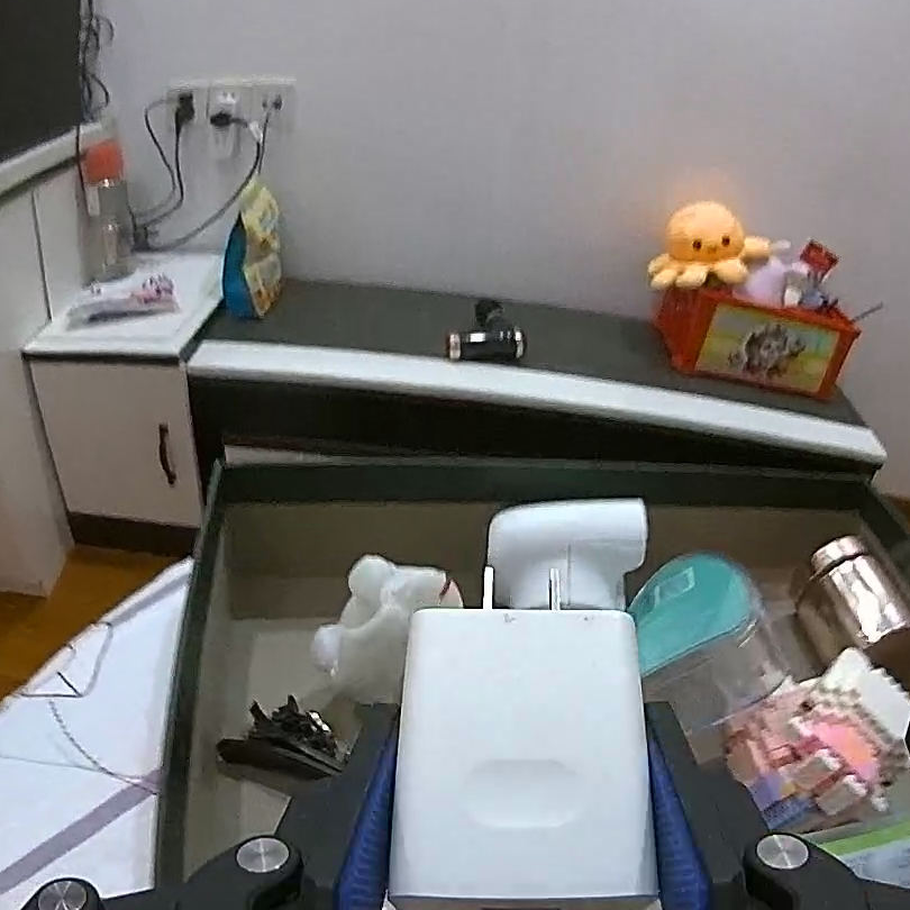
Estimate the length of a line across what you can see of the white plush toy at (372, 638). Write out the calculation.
Physical size ≈ 4.5 cm
Endpoints: (338, 691), (419, 568)
Apparent size = √((419 − 338)² + (691 − 568)²) = 147 px
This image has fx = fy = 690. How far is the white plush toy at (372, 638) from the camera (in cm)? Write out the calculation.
Distance from the camera = focal length × physical size / apparent size = 690 × 4.5 / 147 = 21.1 cm
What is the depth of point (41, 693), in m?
0.204
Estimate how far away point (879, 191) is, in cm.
112.1
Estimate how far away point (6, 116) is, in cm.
69.9
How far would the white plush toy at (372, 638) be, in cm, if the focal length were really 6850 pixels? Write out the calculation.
Distance from the camera = focal length × physical size / apparent size = 6850 × 4.5 / 147 = 209.7 cm
